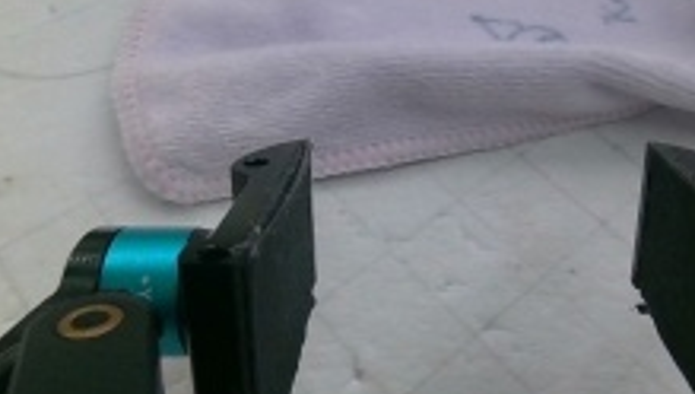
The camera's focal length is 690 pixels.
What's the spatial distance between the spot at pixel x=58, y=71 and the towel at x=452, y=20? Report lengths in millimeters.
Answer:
95 mm
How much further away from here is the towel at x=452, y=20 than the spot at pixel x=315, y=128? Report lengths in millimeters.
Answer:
23 mm
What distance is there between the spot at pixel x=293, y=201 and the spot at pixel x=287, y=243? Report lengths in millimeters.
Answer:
6 mm
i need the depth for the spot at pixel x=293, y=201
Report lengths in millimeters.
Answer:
84 mm
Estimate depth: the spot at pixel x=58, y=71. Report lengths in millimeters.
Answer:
165 mm
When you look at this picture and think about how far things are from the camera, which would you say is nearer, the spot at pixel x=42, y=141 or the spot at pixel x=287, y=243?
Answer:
the spot at pixel x=287, y=243
